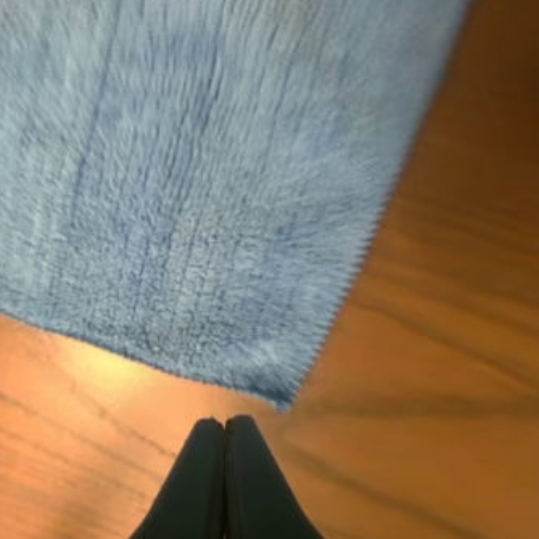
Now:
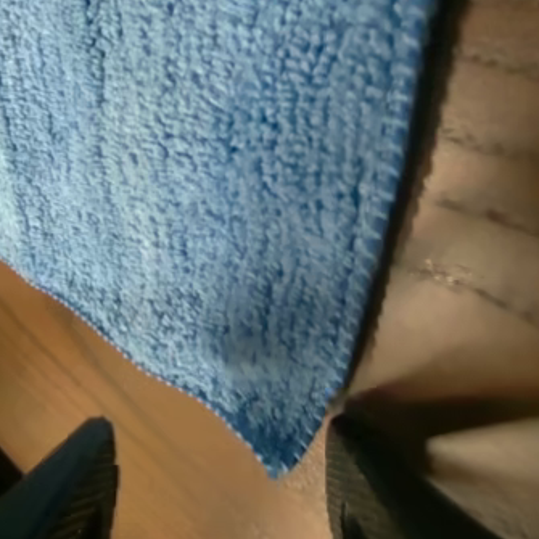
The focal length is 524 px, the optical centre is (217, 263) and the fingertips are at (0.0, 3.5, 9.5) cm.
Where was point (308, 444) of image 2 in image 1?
[297, 392]
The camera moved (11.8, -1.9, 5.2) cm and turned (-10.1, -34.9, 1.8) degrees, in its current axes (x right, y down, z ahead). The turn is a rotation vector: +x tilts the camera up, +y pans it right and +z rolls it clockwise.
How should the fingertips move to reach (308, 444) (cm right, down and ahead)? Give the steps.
Match in image 1: (297, 392)
Lens distortion: small
With the camera's turn undone = (297, 392) rotated by (10.1, 34.9, -1.8) degrees = (710, 313)
Shift in x = 710 - 308 = 402 px
Pixels from centre = 710 - 217 = 493 px
Depth = (focal length × move right - pixels from centre × move ahead) / shift = (524 × 11.8 - 493 × 5.2) / 402 = (6183.2 - 2563.6) / 402 = 3619.6 / 402 = 9.0 cm
Right of the camera = (x - centre x) × depth / focal length = (308 - 217) × 9.0 / 524 = 1.6 cm
Down from the camera = (y - centre y) × depth / focal length = (444 - 263) × 9.0 / 524 = 3.1 cm
From the fingertips = (right, down, depth) - fingertips = (1.6, 3.1, 9.0) - (0.0, 3.5, 9.5) = (1.6, -0.4, -0.5) cm
Between the fingers? yes
